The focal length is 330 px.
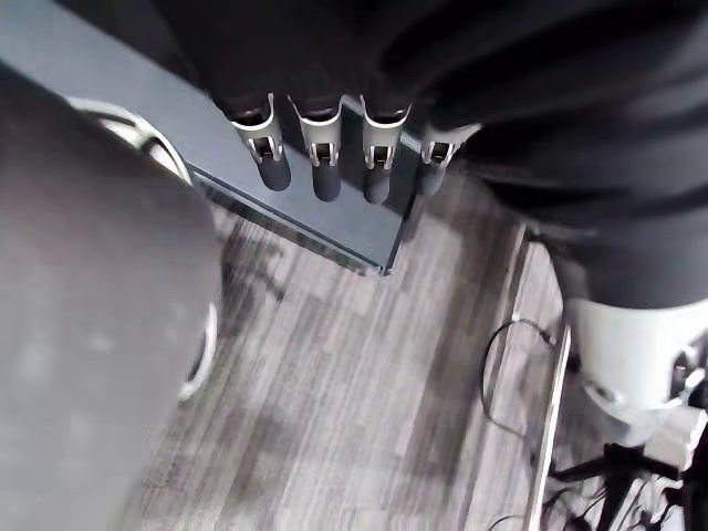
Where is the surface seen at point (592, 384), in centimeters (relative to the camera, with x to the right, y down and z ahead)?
(8.2, 3.9, 12.2)

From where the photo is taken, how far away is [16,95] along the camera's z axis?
69 mm

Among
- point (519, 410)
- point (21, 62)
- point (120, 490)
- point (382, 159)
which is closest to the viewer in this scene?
point (120, 490)

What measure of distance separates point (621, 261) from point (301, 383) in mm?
657

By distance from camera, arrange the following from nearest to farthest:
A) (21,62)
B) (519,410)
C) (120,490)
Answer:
(120,490), (21,62), (519,410)

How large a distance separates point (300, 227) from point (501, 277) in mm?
647

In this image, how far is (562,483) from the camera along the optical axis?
1.078m

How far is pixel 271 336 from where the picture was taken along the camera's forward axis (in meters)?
0.645

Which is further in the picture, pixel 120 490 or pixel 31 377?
pixel 120 490

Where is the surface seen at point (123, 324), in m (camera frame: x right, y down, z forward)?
(-0.056, 0.011, 0.078)

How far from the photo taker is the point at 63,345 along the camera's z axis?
0.217 feet

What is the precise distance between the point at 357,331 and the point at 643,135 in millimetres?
696

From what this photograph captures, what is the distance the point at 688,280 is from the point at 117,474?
147mm

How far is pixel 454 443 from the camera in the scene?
2.805 ft

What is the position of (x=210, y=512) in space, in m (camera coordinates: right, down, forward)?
(-0.268, 0.415, 0.590)

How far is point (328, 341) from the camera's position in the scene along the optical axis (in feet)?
2.299

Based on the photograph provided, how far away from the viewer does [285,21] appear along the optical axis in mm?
62

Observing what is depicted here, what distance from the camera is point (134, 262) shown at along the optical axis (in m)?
0.082

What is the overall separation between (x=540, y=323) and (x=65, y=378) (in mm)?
1130

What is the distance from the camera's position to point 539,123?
64mm

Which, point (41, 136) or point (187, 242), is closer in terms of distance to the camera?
point (41, 136)

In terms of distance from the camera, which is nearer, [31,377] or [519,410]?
[31,377]

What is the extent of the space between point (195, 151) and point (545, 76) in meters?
0.488
